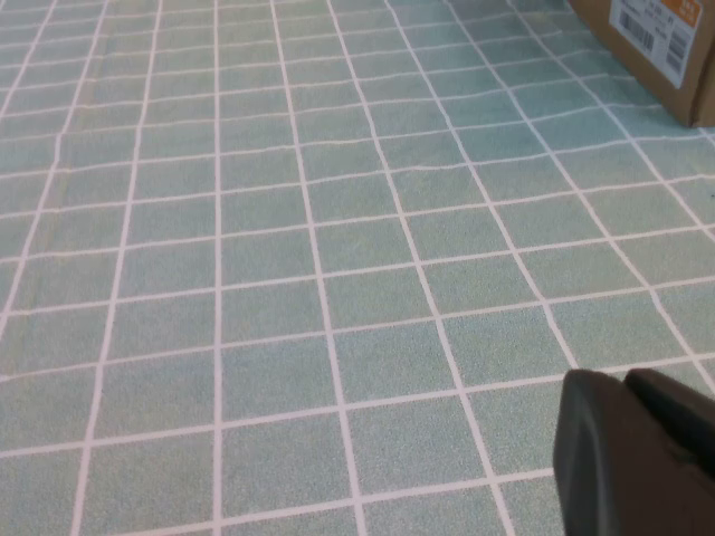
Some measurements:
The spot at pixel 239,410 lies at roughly 26.3 cm from the camera.
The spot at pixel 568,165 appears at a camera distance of 37.6 cm.
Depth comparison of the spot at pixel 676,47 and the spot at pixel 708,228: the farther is the spot at pixel 676,47.
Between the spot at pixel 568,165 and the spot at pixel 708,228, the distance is 8.0 cm.
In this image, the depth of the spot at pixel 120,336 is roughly 29.5 cm.
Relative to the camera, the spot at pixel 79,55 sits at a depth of 51.4 cm.
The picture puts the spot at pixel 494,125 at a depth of 41.2 cm.
